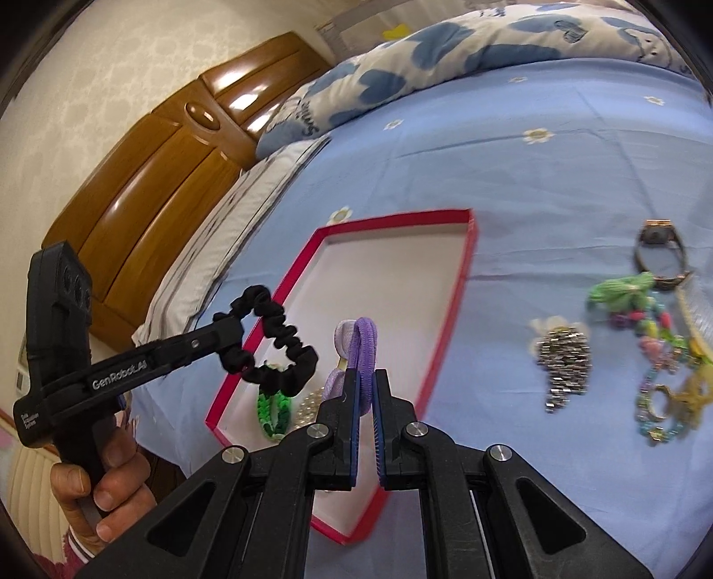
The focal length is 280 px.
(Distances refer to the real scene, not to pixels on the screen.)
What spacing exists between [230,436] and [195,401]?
0.412ft

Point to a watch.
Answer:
(660, 256)

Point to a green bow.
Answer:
[620, 287]

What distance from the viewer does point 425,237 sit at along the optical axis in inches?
10.81

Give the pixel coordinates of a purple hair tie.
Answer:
(363, 352)

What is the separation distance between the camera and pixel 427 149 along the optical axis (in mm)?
375

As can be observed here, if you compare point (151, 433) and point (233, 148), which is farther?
point (233, 148)

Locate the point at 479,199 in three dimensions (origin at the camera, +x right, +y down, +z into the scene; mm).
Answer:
(126, -114, 262)

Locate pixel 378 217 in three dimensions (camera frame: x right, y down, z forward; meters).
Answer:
(0.017, -0.100, 0.300)

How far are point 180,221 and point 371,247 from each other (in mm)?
816

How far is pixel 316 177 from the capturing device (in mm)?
558

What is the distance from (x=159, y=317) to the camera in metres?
0.492

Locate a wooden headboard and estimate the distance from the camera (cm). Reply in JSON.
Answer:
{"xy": [170, 169], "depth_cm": 70.6}

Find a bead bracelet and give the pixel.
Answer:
(660,401)

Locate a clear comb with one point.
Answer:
[700,307]

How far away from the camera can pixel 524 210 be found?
0.728 feet

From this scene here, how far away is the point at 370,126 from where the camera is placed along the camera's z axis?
1.936 ft

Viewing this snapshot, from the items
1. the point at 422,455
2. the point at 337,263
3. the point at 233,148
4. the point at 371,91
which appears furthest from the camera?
the point at 233,148

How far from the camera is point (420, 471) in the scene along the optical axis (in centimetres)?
6.1

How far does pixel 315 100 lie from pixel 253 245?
0.565m

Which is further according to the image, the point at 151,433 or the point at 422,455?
the point at 151,433

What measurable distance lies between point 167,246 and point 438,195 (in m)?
0.872

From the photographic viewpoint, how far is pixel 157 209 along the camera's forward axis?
69.7 centimetres
